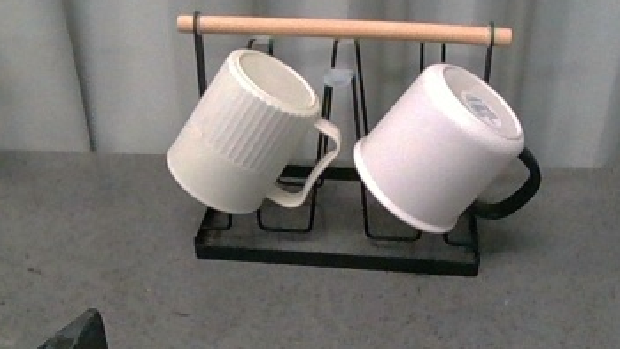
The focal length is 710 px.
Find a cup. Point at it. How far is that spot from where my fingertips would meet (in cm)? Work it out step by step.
Where the fingertips would meet: pixel (380, 328), depth ≈ 10.0 cm
Cup: pixel (247, 126), depth ≈ 48.4 cm
Forward = object depth − fingertip depth = 48.4 − 10.0 = 38.4 cm
Right of the fingertips ≈ -6.1 cm
Down from the fingertips ≈ -5.2 cm
Straight-line distance = √(forward² + right² + down²) = √(38.4² + (-6.1)² + (-5.2)²) = 39.2 cm
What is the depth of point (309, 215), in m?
0.61
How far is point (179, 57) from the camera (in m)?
0.65
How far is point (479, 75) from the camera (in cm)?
54.9
